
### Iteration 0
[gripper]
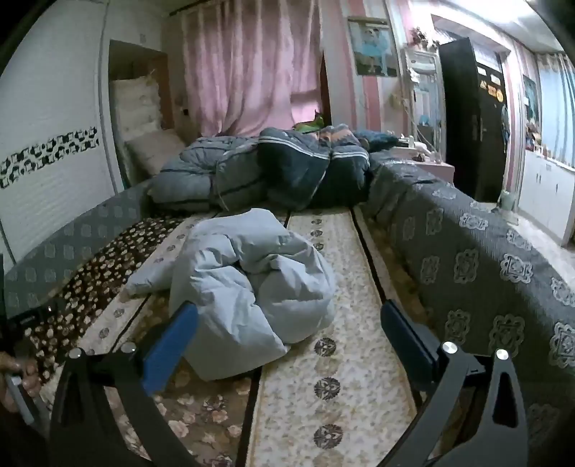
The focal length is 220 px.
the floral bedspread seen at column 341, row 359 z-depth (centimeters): 38.0
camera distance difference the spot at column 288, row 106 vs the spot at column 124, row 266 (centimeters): 101.6

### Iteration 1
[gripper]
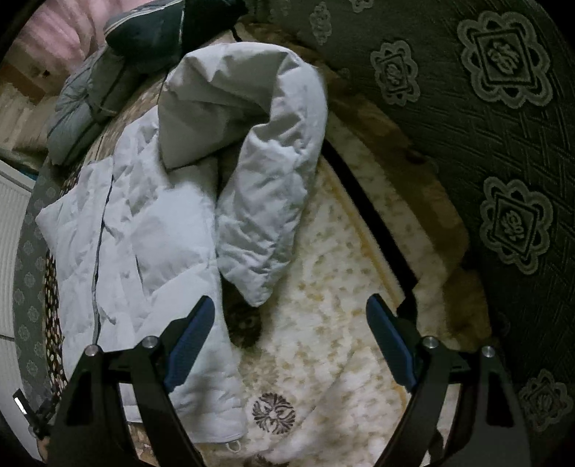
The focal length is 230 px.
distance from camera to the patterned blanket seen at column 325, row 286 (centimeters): 21.1
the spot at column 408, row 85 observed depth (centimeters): 15.1
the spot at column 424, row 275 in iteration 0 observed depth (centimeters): 47.2
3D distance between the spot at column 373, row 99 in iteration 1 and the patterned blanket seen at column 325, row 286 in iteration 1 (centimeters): 21.3
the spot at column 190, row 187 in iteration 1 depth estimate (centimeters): 25.1
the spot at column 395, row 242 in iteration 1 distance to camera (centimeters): 19.2
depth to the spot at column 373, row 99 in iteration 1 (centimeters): 21.1
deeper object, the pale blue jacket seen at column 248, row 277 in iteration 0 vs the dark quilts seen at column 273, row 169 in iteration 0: dark quilts
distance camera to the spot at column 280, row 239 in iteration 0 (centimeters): 41.8
